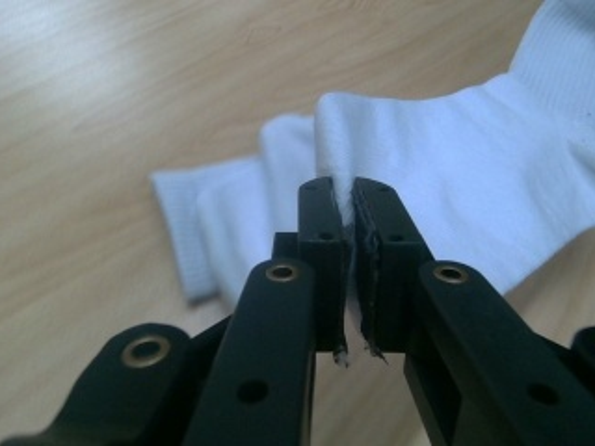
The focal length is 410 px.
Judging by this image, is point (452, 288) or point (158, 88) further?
point (158, 88)

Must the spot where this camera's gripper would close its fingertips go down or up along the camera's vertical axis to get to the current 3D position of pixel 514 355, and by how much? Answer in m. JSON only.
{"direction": "down", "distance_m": 0.017}

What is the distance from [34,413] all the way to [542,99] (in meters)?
0.27

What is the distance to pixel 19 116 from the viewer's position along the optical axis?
23.5cm

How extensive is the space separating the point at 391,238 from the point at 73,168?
0.645ft

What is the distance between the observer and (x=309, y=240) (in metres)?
0.08

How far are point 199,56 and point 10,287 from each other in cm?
17.5

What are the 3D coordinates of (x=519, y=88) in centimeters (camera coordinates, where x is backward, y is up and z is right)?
(-20.0, 6.9, 11.4)

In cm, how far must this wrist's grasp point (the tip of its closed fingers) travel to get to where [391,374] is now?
9.7

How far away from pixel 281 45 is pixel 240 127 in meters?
0.08

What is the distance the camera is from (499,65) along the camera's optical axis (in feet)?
0.95

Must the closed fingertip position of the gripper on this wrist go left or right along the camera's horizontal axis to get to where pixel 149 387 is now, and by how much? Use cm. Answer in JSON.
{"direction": "left", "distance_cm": 3.5}

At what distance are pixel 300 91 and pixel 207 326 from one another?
0.16 m

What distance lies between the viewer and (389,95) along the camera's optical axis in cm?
26.5

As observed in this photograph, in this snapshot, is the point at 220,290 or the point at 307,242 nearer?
the point at 307,242

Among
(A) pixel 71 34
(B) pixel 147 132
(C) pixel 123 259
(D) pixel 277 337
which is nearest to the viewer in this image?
(D) pixel 277 337

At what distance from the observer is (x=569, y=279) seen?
0.676 ft

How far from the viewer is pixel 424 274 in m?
0.07

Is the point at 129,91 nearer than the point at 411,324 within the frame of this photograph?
No

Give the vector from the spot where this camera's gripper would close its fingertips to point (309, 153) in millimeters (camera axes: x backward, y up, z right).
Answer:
(-107, 40, -8)

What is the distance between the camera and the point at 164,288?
190 millimetres

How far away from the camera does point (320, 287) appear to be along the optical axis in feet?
0.28

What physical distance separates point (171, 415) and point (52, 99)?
0.808ft

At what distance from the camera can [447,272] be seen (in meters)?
0.08

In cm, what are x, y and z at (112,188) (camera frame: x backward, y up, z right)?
(-21.5, 1.8, -9.6)

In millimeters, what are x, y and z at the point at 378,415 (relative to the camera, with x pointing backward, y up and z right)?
(-169, -82, 34)

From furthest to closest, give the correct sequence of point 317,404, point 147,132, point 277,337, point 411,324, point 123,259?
point 147,132 → point 123,259 → point 317,404 → point 411,324 → point 277,337
